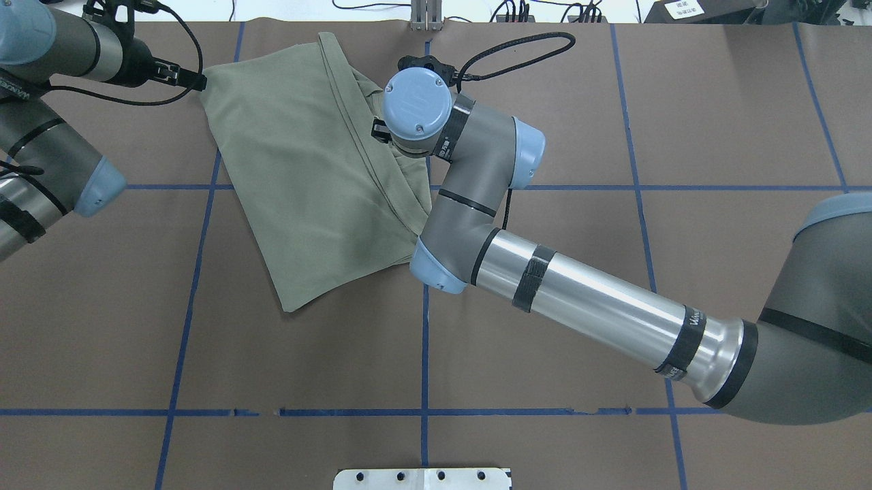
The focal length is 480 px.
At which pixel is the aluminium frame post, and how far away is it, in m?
(426, 14), 0.990 m
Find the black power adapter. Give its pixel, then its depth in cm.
(661, 11), 111.5 cm
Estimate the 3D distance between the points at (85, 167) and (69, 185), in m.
0.03
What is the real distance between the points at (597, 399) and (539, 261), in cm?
36.6
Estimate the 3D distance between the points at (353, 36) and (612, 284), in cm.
80.4
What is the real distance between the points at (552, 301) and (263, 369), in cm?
50.4
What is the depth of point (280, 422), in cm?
75.2
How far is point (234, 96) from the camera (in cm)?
92.8
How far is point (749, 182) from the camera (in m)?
0.91
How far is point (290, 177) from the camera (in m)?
0.89
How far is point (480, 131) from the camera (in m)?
0.54
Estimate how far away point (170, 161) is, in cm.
91.3
